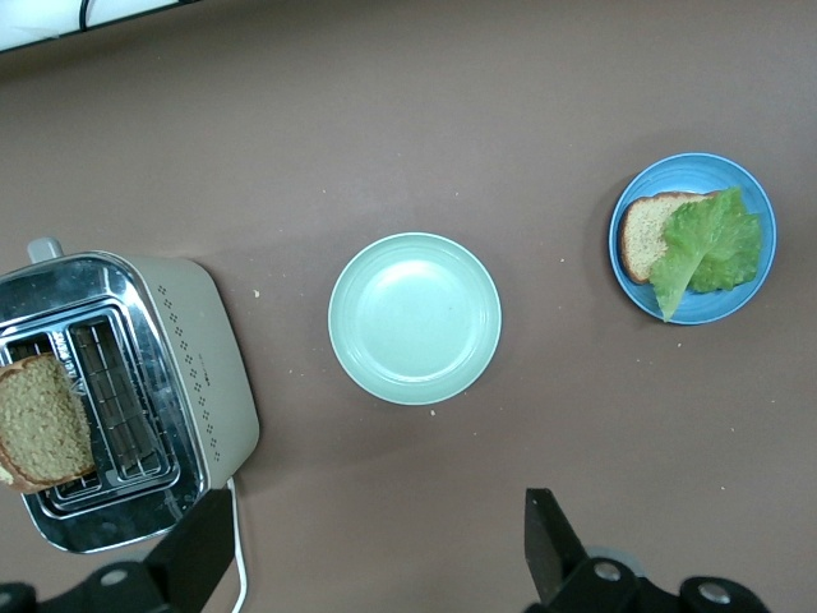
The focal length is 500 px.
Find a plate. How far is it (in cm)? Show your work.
Pixel: (415, 313)
Opposite edges: (328, 318), (501, 318)
Size in the image = 501 − 328 = 173 px
Physical size ≈ 19.9 cm
Depth = focal length × physical size ÷ size in the image = 500 × 19.9 ÷ 173 = 57.5 cm
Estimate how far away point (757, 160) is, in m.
0.592
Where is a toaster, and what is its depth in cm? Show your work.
Pixel: (137, 328)
Opposite edges: (106, 252), (153, 536)
Size in the image = √((153 − 106)² + (536 − 252)²) = 288 px
Physical size ≈ 24.4 cm
Depth = focal length × physical size ÷ size in the image = 500 × 24.4 ÷ 288 = 42.4 cm
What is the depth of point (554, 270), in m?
0.595
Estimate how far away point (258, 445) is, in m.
0.600
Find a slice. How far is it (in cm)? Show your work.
Pixel: (44, 422)
Opposite edges: (31, 358), (49, 487)
Size in the image = √((49 − 31)² + (487 − 358)²) = 130 px
Physical size ≈ 10.5 cm
Depth = focal length × physical size ÷ size in the image = 500 × 10.5 ÷ 130 = 40.4 cm
